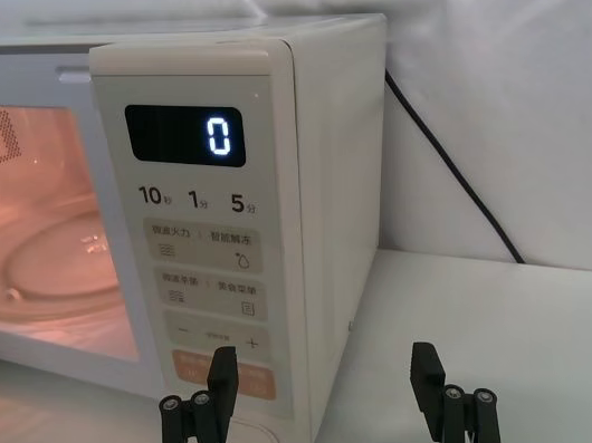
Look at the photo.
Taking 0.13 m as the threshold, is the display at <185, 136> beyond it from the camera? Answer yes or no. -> Yes
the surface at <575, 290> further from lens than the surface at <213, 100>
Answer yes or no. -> Yes
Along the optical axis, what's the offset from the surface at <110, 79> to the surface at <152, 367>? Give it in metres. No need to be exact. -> 0.08
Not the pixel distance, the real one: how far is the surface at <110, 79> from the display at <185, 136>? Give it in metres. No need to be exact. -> 0.04
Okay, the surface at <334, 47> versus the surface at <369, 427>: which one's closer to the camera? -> surface at <334, 47>
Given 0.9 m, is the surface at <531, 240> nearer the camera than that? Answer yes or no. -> Yes
